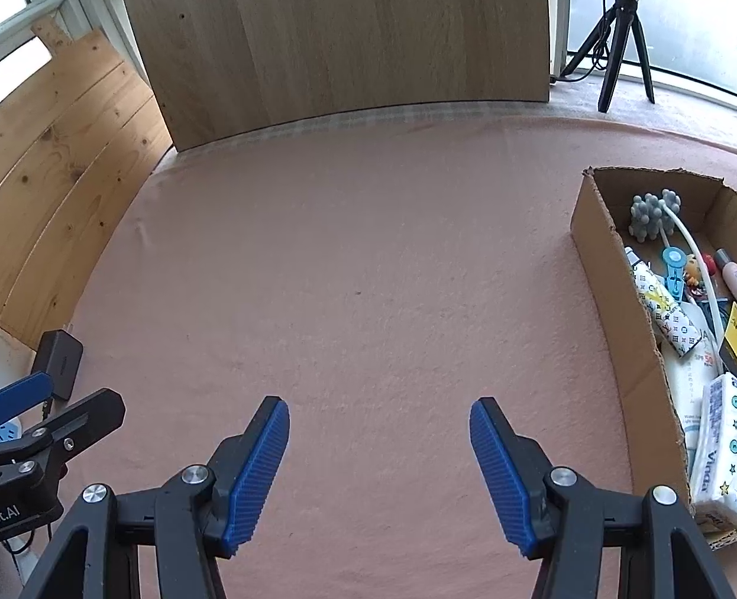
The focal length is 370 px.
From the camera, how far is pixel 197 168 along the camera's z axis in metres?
0.44

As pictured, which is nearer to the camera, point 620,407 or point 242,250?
point 620,407

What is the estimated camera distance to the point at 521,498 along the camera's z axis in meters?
0.07

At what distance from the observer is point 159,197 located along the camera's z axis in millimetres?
424

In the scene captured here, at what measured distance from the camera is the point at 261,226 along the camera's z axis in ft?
1.11

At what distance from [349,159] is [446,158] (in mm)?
103

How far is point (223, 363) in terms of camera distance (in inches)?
10.32

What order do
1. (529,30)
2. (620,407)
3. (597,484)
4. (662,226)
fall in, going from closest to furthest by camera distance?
(597,484) → (620,407) → (662,226) → (529,30)

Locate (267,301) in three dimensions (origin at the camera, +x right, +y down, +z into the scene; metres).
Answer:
(-0.082, 0.002, 0.287)

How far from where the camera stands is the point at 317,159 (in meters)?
0.39

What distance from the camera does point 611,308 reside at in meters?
0.20

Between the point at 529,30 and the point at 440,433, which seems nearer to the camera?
the point at 440,433

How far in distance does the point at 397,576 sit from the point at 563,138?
1.422 feet

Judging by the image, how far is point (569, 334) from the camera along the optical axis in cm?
22.3

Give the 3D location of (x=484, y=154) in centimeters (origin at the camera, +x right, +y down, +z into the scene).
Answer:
(11.8, -15.0, 34.0)

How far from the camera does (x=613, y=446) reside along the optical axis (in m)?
0.18

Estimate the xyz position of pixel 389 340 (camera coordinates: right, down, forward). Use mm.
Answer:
(14, 28, 248)

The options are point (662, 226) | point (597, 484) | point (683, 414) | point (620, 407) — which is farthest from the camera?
point (662, 226)

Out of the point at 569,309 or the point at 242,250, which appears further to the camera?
the point at 242,250

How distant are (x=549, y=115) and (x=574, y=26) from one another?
24.1 centimetres

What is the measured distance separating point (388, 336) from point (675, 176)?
270 mm

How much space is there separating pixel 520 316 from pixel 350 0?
40.2cm

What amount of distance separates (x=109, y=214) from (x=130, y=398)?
291 millimetres
